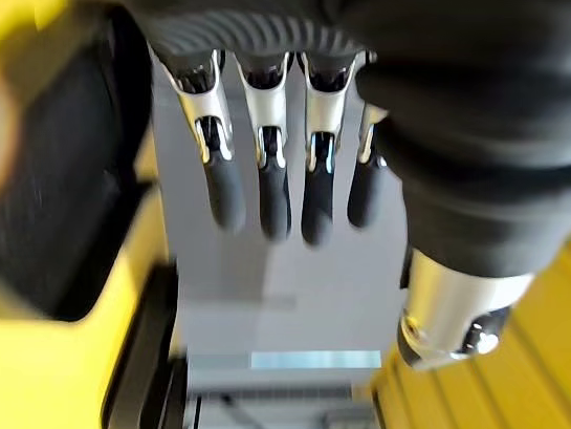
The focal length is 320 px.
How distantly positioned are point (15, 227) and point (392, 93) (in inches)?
7.34

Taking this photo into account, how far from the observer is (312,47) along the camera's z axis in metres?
0.06

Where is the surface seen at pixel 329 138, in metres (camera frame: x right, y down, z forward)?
(0.021, -0.034, 0.145)

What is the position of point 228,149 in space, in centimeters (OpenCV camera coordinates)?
(-2.4, -2.8, 14.2)

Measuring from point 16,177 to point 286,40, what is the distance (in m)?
0.16

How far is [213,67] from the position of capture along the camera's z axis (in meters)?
0.11

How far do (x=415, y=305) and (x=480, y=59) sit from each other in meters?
0.05

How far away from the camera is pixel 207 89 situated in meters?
0.12

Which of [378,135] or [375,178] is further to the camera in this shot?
[375,178]

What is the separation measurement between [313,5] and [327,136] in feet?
0.30

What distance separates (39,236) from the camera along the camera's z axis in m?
0.18

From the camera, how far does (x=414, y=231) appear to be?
60 mm

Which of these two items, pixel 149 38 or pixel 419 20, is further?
pixel 149 38

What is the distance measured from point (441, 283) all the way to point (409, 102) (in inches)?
1.45

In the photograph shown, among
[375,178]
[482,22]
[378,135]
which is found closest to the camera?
[482,22]

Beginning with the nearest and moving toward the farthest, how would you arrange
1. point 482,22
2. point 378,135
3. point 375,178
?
point 482,22
point 378,135
point 375,178

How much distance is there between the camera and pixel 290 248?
2.953 ft

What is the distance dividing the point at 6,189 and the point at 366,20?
0.18m

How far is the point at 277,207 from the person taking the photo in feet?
0.54

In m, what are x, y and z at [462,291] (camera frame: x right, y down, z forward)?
(0.036, 0.015, 0.059)

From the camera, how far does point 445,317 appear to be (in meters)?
0.07

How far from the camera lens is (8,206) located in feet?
0.52

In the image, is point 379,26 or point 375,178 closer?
point 379,26
